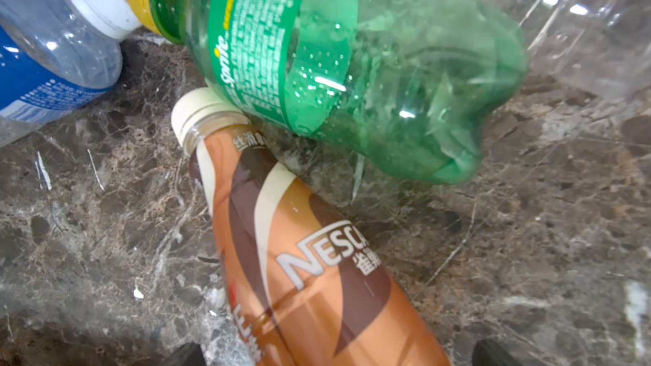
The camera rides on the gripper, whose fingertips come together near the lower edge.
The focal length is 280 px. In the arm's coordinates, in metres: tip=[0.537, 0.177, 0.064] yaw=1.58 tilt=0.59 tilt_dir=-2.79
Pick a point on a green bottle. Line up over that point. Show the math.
Green bottle: at (376, 67)
Going straight down, the gripper lands at: (334, 356)
Error right in the image ≈ 0.016 m
Error up in the image ≈ 0.088 m
Image right, in the arm's axes = (cos(yaw), sin(yaw)) = (cos(1.58), sin(1.58)) = (-0.009, 1.000)
Image up, in the arm's axes = (-sin(yaw), cos(yaw)) = (-1.000, -0.009)
Move = error right × image right + error up × image up = 0.016 × (-0.009, 1.000) + 0.088 × (-1.000, -0.009) = (-0.088, 0.015) m
Target = tip + move = (0.537, 0.177) + (-0.088, 0.015) = (0.449, 0.192) m
Distance to move = √((-0.088)² + 0.015²) = 0.089 m
Lined up already (within 0.02 m)? 0.089 ≥ 0.02, so no
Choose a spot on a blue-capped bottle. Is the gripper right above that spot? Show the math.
Blue-capped bottle: at (33, 21)
Going straight down, the gripper lands at: (334, 356)
Error right in the image ≈ -0.133 m
Error up in the image ≈ 0.125 m
Image right, in the arm's axes = (cos(yaw), sin(yaw)) = (cos(1.58), sin(1.58)) = (-0.009, 1.000)
Image up, in the arm's axes = (-sin(yaw), cos(yaw)) = (-1.000, -0.009)
Move = error right × image right + error up × image up = -0.133 × (-0.009, 1.000) + 0.125 × (-1.000, -0.009) = (-0.124, -0.134) m
Target = tip + move = (0.537, 0.177) + (-0.124, -0.134) = (0.413, 0.043) m
Distance to move = √((-0.124)² + (-0.134)²) = 0.183 m
Lined up (within 0.02 m)? 0.183 ≥ 0.02, so no
